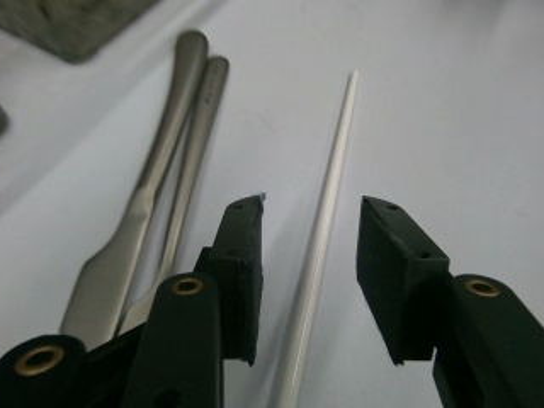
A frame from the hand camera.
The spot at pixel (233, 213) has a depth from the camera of 9.5 cm.
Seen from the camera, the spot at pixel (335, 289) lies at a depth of 14.7 cm.
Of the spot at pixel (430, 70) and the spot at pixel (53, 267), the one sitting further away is the spot at pixel (430, 70).
